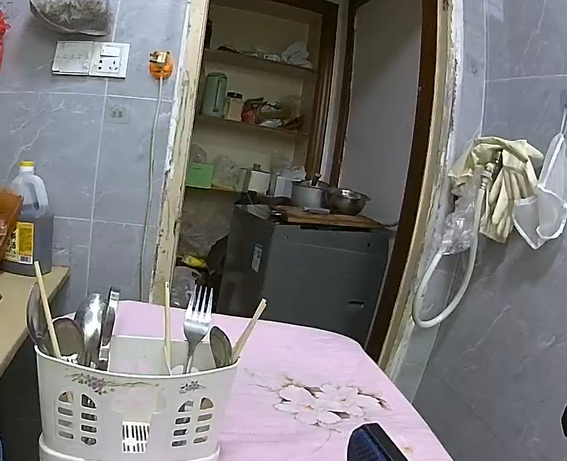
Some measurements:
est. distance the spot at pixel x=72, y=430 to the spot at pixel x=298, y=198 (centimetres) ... 153
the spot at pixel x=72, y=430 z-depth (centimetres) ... 31
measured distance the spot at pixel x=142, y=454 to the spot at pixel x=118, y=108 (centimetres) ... 78
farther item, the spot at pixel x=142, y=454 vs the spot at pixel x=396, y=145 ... spot at pixel x=396, y=145
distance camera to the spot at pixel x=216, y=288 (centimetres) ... 199
